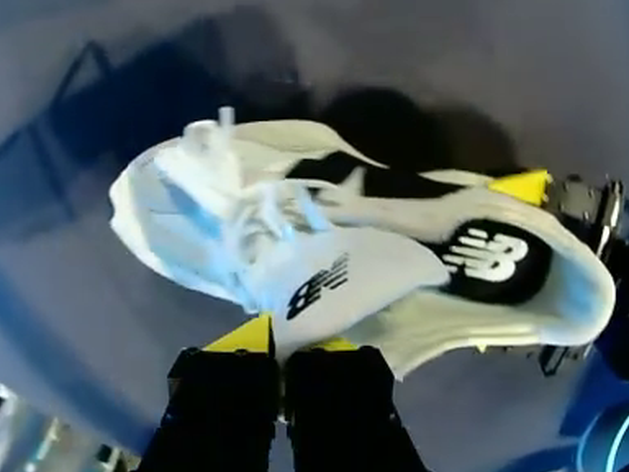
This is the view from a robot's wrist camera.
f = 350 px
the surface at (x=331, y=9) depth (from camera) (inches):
7.6
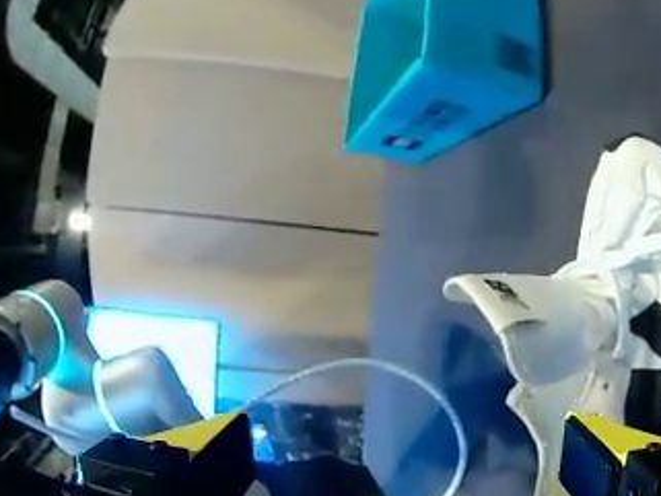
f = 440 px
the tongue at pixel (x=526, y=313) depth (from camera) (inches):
6.8
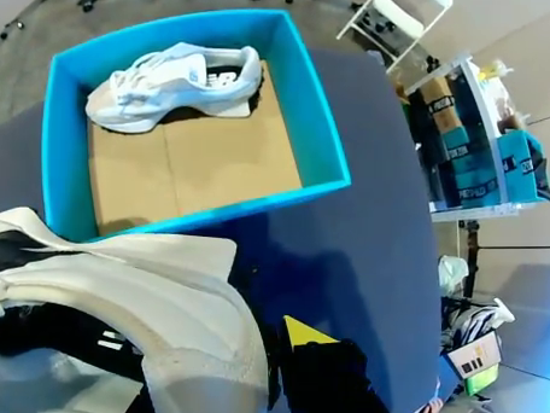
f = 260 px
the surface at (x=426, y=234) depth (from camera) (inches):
20.1
